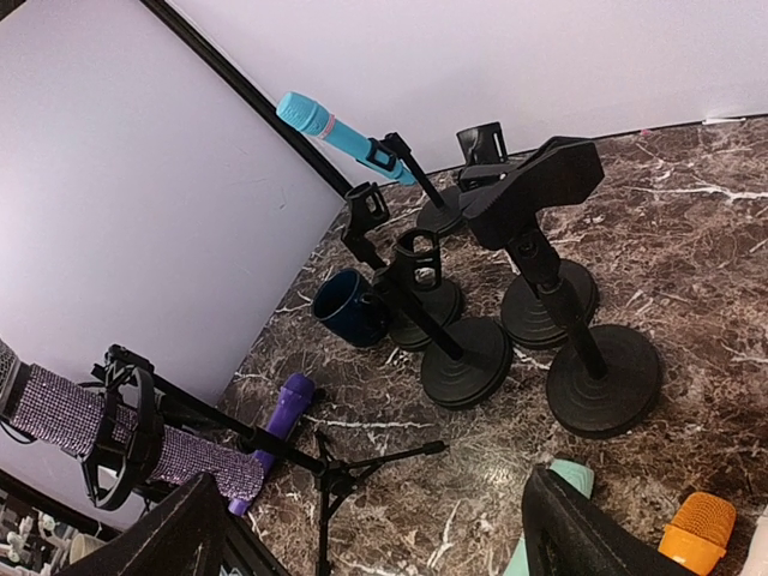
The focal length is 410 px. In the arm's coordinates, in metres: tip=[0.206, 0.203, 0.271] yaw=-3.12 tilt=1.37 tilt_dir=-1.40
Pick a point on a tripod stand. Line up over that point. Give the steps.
Tripod stand: at (337, 480)
Spot straight below the gripper: (589, 571)
Gap right in the picture ~ -0.224 m
Gap up in the picture ~ 0.141 m
Picture right, in the arm's axes = (cos(yaw), sin(yaw)) = (cos(-3.12), sin(-3.12)) = (-1.000, -0.022)
Picture up, in the arm's axes = (-sin(yaw), cos(yaw)) = (0.022, -1.000)
Move = gap right * picture right + gap up * picture up = -0.224 * (-1.000, -0.022) + 0.141 * (0.022, -1.000) = (0.227, -0.136) m
Goal = tip + move = (0.206, 0.203) + (0.227, -0.136) = (0.433, 0.067) m
Distance to move = sqrt(0.227**2 + (-0.136)**2) = 0.265 m
Lined up before moving (within 0.02 m)? 0.265 >= 0.02, so no
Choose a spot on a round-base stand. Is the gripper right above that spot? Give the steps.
Round-base stand: at (593, 408)
Spot straight below the gripper: (589, 571)
Gap right in the picture ~ 0.042 m
Gap up in the picture ~ 0.128 m
Picture right, in the arm's axes = (cos(yaw), sin(yaw)) = (cos(-3.12), sin(-3.12)) = (-1.000, -0.022)
Picture up, in the arm's axes = (-sin(yaw), cos(yaw)) = (0.022, -1.000)
Move = gap right * picture right + gap up * picture up = 0.042 * (-1.000, -0.022) + 0.128 * (0.022, -1.000) = (-0.039, -0.129) m
Goal = tip + move = (0.206, 0.203) + (-0.039, -0.129) = (0.167, 0.074) m
Distance to move = sqrt((-0.039)**2 + (-0.129)**2) = 0.135 m
Lined up (within 0.02 m)? 0.135 >= 0.02, so no
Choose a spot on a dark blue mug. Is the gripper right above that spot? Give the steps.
Dark blue mug: at (348, 306)
Spot straight below the gripper: (589, 571)
Gap right in the picture ~ -0.183 m
Gap up in the picture ~ 0.355 m
Picture right, in the arm's axes = (cos(yaw), sin(yaw)) = (cos(-3.12), sin(-3.12)) = (-1.000, -0.022)
Picture up, in the arm's axes = (-sin(yaw), cos(yaw)) = (0.022, -1.000)
Move = gap right * picture right + gap up * picture up = -0.183 * (-1.000, -0.022) + 0.355 * (0.022, -1.000) = (0.191, -0.351) m
Goal = tip + move = (0.206, 0.203) + (0.191, -0.351) = (0.397, -0.148) m
Distance to move = sqrt(0.191**2 + (-0.351)**2) = 0.400 m
Lined up (within 0.02 m)? 0.400 >= 0.02, so no
